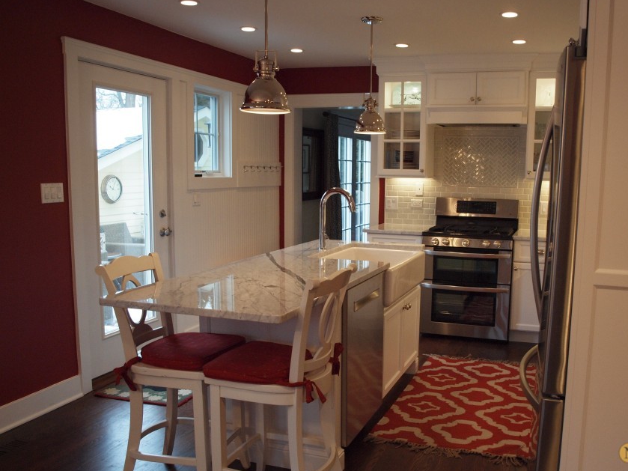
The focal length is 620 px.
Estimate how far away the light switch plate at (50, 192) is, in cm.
349.6
